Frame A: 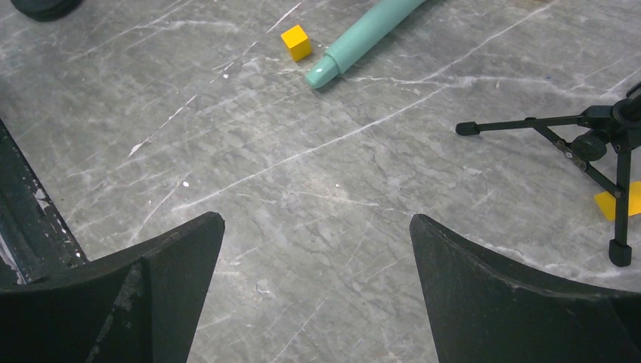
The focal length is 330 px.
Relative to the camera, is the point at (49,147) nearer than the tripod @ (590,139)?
nope
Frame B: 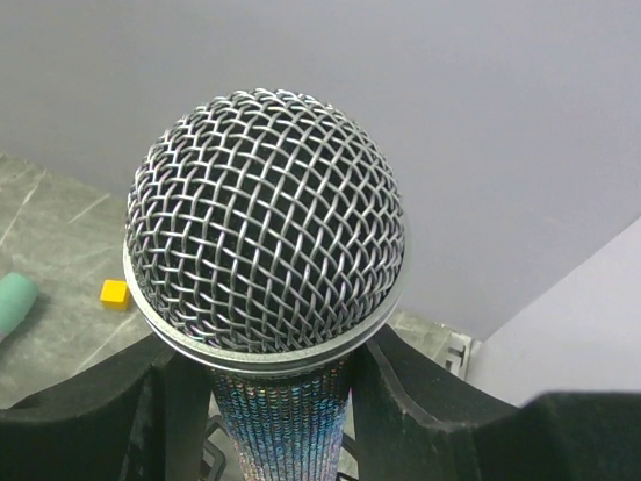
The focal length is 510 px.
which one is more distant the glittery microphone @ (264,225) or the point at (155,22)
the point at (155,22)
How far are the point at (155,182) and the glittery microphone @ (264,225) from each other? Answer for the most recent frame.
2.0 centimeters
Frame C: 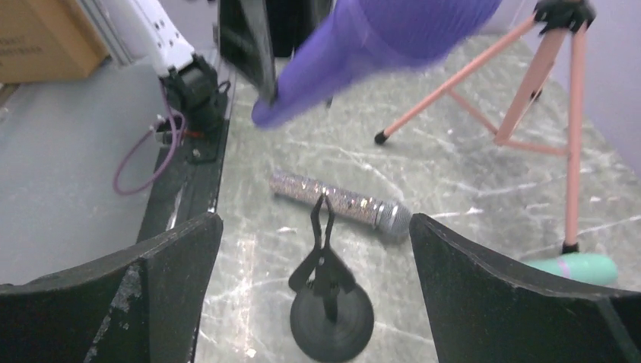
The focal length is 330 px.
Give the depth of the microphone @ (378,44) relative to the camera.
11.1 centimeters
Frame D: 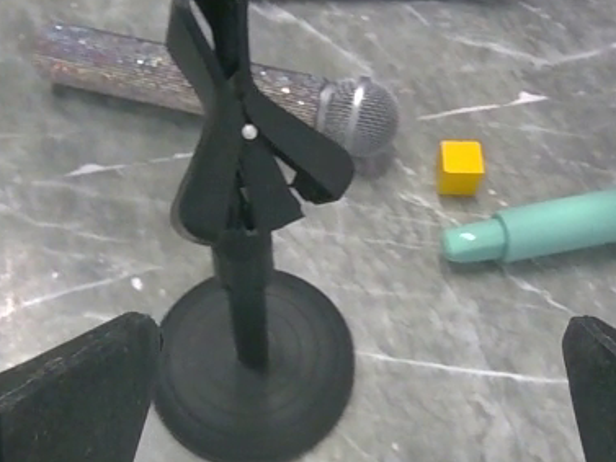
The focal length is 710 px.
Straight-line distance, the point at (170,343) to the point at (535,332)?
20.7 centimeters
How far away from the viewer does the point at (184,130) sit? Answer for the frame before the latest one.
63.6 centimeters
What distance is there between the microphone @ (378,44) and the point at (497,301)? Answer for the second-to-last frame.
8.5 centimeters
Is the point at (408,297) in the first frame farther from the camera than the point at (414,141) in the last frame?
nope
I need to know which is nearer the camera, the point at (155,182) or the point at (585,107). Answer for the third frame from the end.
the point at (155,182)
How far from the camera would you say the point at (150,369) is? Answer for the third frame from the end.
8.7 centimeters
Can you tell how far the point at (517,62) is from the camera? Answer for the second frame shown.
35.7 centimeters
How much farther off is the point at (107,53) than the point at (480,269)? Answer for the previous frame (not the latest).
75.5 centimeters
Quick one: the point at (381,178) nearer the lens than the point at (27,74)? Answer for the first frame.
yep
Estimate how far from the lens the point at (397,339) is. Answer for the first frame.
28.9 centimeters
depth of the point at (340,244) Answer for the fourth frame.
43.4 centimeters
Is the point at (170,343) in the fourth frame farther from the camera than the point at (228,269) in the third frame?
nope
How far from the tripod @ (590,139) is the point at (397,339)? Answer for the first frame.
22.2 centimeters
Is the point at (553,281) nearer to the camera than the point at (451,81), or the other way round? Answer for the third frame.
the point at (553,281)
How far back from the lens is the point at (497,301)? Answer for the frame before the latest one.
7.3 centimeters
